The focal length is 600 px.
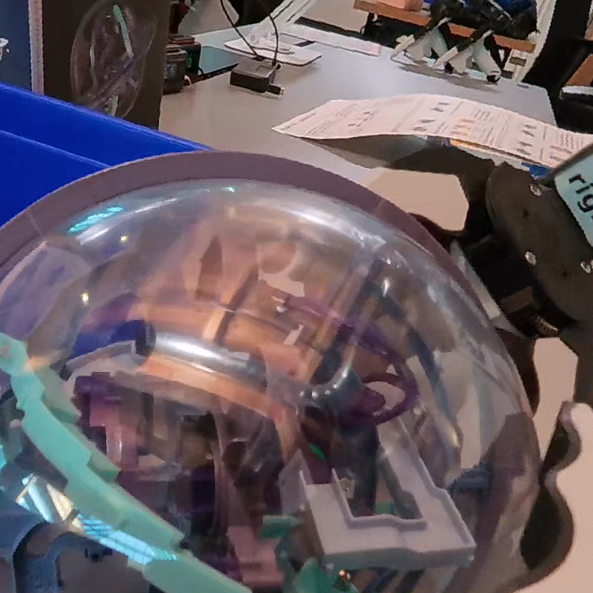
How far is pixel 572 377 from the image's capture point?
0.827 feet

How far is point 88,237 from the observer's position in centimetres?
12.9

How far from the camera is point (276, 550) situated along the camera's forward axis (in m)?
0.107

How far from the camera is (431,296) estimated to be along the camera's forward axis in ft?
0.456

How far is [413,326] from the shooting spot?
135 mm

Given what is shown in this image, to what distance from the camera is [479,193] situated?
0.886ft

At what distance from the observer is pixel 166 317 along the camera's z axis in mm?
121

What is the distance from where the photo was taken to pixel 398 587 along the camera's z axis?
0.114 metres
